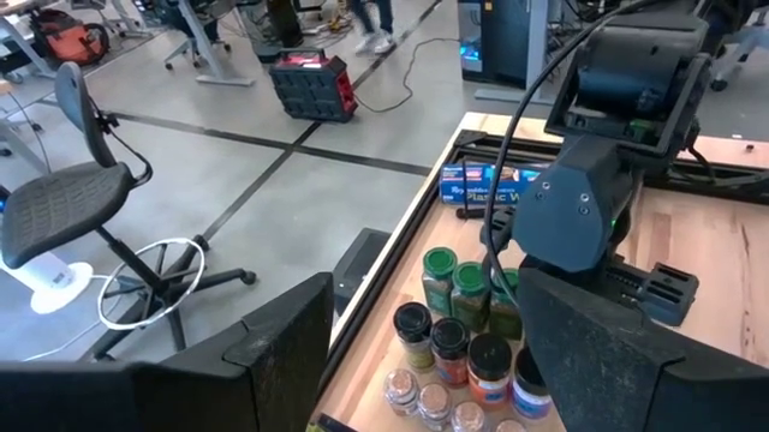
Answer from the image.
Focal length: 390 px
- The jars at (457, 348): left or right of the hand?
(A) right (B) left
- A
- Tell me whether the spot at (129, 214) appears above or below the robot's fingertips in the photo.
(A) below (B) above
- B
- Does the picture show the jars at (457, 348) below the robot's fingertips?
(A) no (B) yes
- B
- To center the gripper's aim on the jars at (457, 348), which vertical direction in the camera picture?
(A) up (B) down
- B
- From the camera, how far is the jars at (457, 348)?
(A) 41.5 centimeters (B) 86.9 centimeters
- A
